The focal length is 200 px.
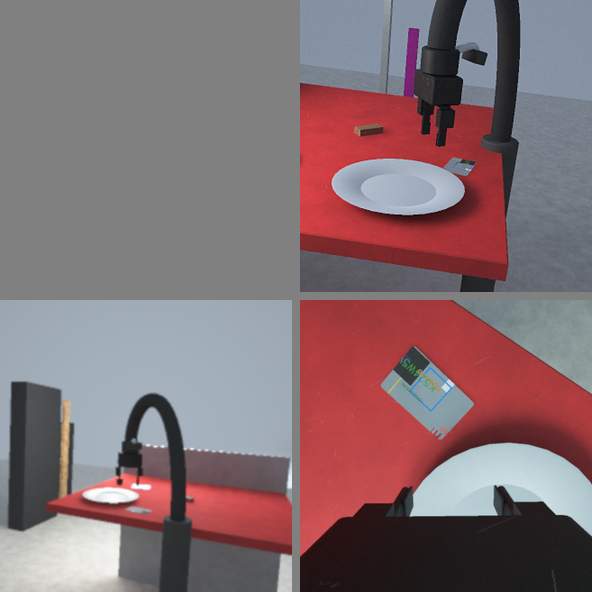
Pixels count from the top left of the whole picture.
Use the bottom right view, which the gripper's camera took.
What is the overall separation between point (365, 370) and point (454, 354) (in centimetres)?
9.3

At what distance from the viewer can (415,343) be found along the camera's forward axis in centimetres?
20.3

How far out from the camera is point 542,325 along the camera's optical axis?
79.1cm

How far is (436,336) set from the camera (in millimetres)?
201

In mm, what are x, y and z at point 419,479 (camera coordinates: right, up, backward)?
(-30, -38, -228)

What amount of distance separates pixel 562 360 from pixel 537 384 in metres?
0.772

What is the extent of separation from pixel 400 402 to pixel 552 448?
0.173 m

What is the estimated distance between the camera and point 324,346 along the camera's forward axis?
0.676 feet

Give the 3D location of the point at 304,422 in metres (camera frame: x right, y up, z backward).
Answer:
(-0.154, 0.025, -0.221)

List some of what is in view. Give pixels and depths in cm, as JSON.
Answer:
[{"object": "card", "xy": [427, 393], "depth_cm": 21.0}]

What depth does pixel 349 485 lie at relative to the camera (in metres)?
0.232

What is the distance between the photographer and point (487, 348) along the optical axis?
201 mm

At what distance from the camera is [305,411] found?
0.218 m

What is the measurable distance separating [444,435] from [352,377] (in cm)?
11.3

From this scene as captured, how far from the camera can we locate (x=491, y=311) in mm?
788
